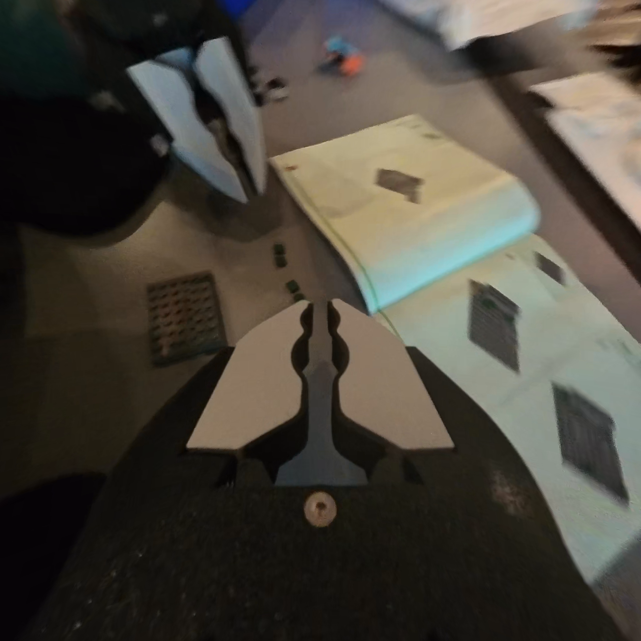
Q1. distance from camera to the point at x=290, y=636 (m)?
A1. That's 0.037 meters.

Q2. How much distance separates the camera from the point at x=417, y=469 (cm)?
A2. Its depth is about 6.0 centimeters.

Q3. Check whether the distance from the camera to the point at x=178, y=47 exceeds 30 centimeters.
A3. no

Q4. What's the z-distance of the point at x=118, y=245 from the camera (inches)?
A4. The depth is 8.7 inches.

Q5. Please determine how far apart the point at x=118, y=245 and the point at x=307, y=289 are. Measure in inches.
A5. About 6.3 inches apart.

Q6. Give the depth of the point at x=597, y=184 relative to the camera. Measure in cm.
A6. Maybe 28.0 centimeters.

